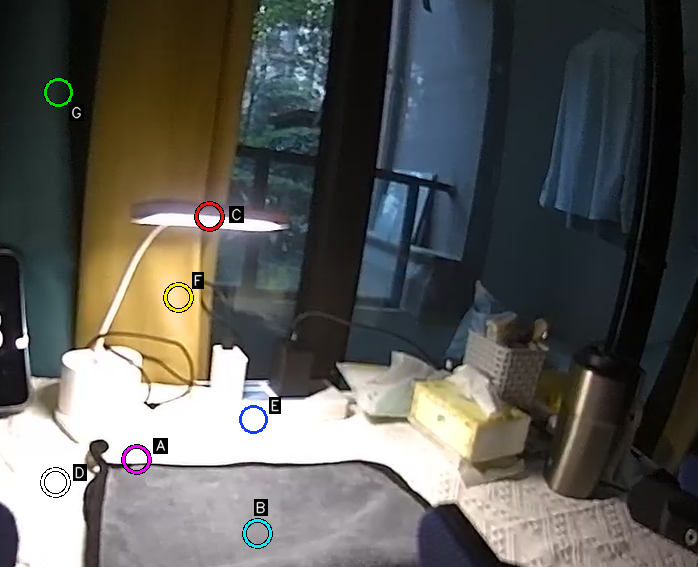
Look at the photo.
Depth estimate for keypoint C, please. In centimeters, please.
41.6 centimeters
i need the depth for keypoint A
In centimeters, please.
46.5 centimeters
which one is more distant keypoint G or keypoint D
Keypoint G
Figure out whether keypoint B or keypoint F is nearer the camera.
Keypoint B
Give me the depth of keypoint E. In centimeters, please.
60.2 centimeters
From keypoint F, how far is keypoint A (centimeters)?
19.7 centimeters
